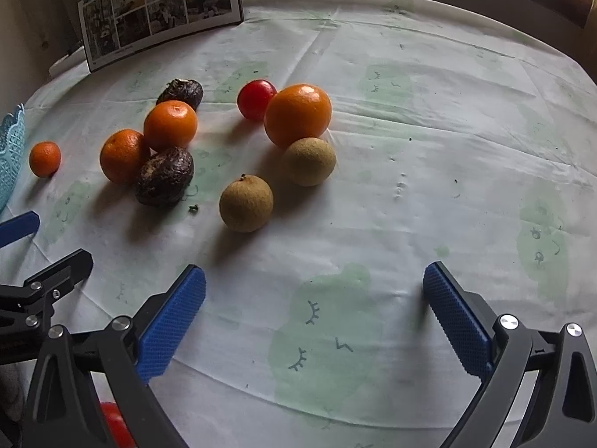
> is the small brown round fruit at (246, 198) down or up from the red fruit at (256, 94) in the frame
Down.
> Fingers open to 40 millimeters. Is the small brown round fruit at (246, 198) too wide for them?
No.
